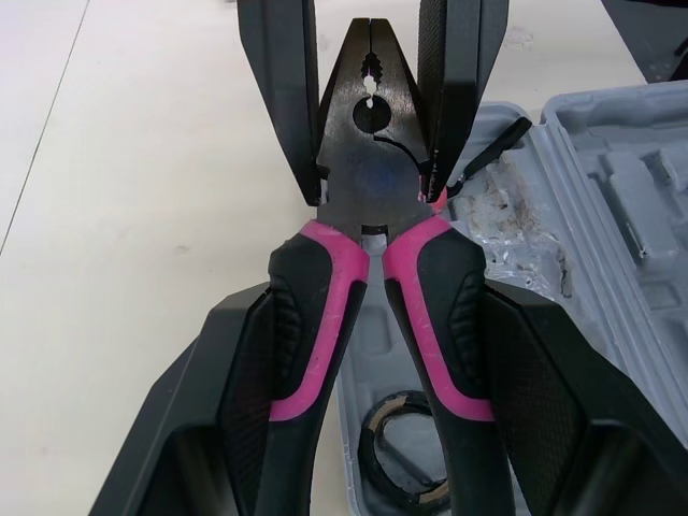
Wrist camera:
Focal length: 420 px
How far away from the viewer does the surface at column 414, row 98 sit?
10.1 cm
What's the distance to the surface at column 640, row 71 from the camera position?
26.9 cm
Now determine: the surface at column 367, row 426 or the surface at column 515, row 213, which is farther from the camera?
the surface at column 515, row 213
